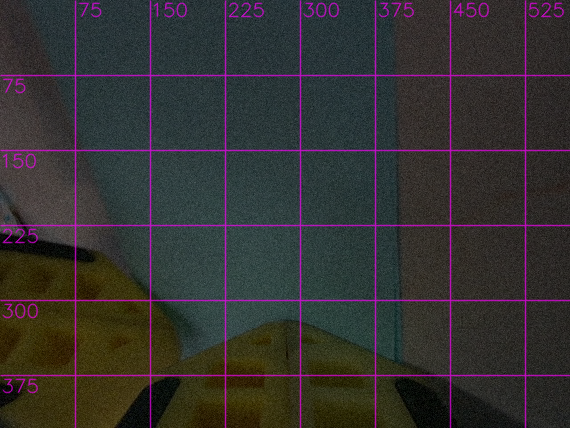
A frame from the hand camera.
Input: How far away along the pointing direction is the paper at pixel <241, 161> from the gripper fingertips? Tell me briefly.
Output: 0.6 centimetres.
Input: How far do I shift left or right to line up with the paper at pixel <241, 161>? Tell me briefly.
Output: 1.1 centimetres to the left, more or less.
